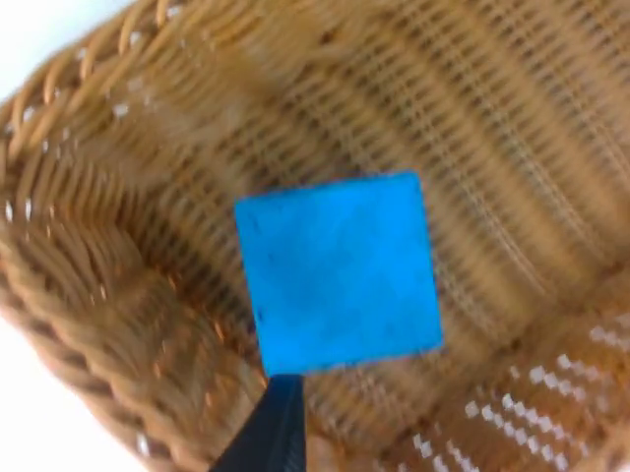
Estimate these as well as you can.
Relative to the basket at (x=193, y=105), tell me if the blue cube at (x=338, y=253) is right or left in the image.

right

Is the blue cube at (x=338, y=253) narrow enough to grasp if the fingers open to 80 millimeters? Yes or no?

yes

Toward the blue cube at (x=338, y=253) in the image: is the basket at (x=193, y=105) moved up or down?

down

